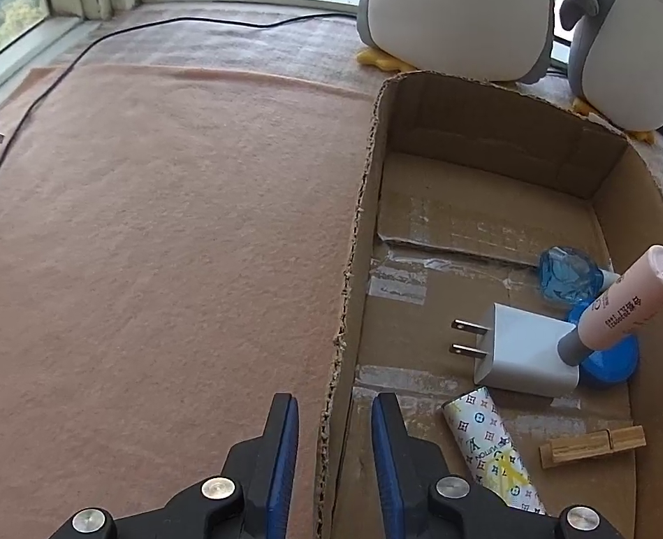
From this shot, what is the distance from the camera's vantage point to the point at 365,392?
18.1 cm

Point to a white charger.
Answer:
(518,351)

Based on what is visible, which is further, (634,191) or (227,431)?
(634,191)

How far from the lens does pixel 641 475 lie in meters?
0.15

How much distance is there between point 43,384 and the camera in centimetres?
17.5

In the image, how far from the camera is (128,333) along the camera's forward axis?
19.5 cm

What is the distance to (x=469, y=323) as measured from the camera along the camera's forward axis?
191 mm

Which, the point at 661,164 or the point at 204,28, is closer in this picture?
the point at 661,164

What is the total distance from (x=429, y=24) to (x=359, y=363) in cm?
28.1

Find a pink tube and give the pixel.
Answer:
[630, 303]

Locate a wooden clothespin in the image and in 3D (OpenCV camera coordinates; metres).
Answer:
(592, 446), at (0.118, 0.078, 0.156)

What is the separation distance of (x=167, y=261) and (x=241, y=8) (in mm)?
362

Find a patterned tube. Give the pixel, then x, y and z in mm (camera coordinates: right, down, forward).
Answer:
(490, 453), at (65, 74, 156)

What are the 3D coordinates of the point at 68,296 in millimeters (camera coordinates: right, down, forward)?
(-144, 13, 204)

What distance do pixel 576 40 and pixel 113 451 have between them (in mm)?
486

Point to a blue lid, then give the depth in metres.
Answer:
(613, 358), 0.183 metres

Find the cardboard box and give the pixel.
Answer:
(350,321)

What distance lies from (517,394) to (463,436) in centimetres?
4.2

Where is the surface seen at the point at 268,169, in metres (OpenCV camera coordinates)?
(-0.039, -0.063, 0.264)

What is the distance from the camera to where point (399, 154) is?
0.27 m

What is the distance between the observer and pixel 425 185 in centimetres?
25.4

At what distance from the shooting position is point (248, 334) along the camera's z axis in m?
0.20
